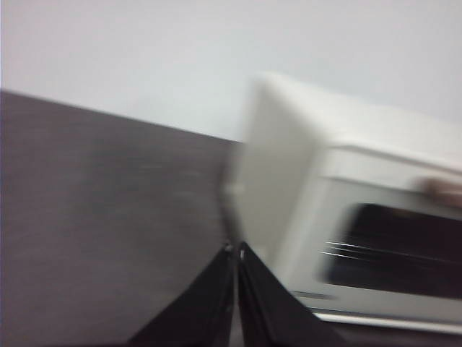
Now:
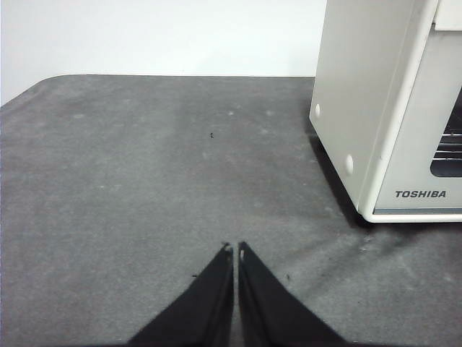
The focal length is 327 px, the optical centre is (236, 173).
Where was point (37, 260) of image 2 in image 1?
out of view
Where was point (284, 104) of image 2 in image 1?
[201, 166]
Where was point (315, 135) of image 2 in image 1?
[228, 207]
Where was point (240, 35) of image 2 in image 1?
[170, 90]
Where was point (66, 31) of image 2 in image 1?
out of view
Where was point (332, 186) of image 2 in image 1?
hidden
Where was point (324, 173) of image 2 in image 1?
hidden
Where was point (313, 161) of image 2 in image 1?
[221, 234]
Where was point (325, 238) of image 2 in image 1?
hidden
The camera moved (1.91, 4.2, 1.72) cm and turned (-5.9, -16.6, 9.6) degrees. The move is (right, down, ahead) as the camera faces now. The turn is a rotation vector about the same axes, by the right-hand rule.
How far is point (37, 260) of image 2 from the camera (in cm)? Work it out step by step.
In image 1: out of view, so can't triangulate
Depth ≈ 26.9 cm
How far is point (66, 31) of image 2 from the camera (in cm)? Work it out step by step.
In image 1: out of view, so can't triangulate
Depth ≈ 64.6 cm
